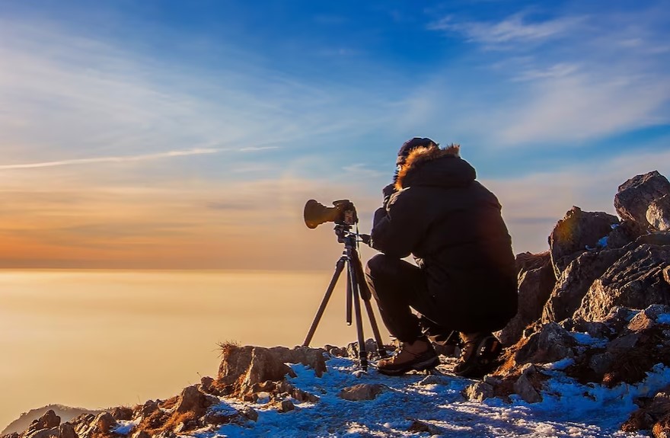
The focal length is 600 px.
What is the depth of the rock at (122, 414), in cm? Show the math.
Endpoints: (109, 413), (133, 412)
Physical size ≈ 29.4 cm
Apparent size = √((133 - 109)² + (413 - 412)²) = 24 px
Distance from the camera = focal length × physical size / apparent size = 600 × 29.4 / 24 = 735.0 cm
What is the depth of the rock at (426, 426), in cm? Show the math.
Endpoints: (408, 427), (441, 431)
Physical size ≈ 32.2 cm
Apparent size = √((441 - 408)² + (431 - 427)²) = 33 px
Distance from the camera = focal length × physical size / apparent size = 600 × 32.2 / 33 = 585.5 cm
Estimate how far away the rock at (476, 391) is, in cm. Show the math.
Endpoints: (463, 392), (494, 392)
Physical size ≈ 34.7 cm
Apparent size = 494 - 463 = 31 px
Distance from the camera = focal length × physical size / apparent size = 600 × 34.7 / 31 = 671.6 cm
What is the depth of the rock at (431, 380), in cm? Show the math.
Endpoints: (419, 382), (447, 382)
Physical size ≈ 34.6 cm
Apparent size = 447 - 419 = 28 px
Distance from the camera = focal length × physical size / apparent size = 600 × 34.6 / 28 = 741.4 cm
